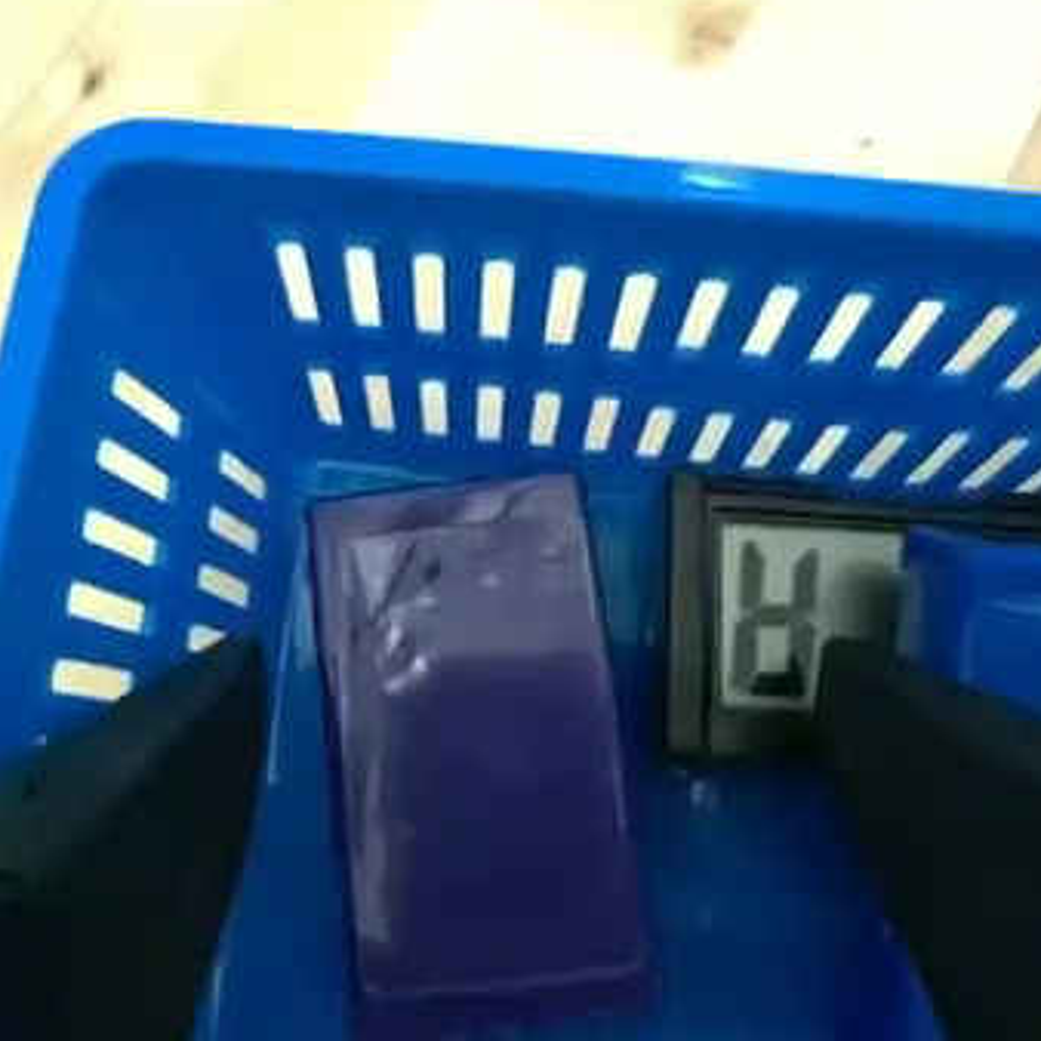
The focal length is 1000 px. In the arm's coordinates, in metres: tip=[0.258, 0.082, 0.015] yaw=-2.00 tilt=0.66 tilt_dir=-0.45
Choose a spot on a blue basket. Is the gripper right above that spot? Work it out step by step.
Blue basket: pixel (328, 315)
Going straight down, the gripper lands at: (517, 702)
Offset right in the picture: about -0.024 m
Offset up in the picture: about 0.041 m
Picture right, in the arm's axes = (cos(yaw), sin(yaw)) = (cos(-2.00), sin(-2.00)) = (-0.416, -0.909)
Picture up, in the arm's axes = (-sin(yaw), cos(yaw)) = (0.909, -0.416)
Move = offset right * picture right + offset up * picture up = -0.024 * (-0.416, -0.909) + 0.041 * (0.909, -0.416) = (0.047, 0.005) m
Goal = tip + move = (0.258, 0.082) + (0.047, 0.005) = (0.305, 0.087) m
Distance to move = sqrt(0.047^2 + 0.005^2) = 0.047 m
Lined up (within 0.02 m)? 0.047 >= 0.02, so no
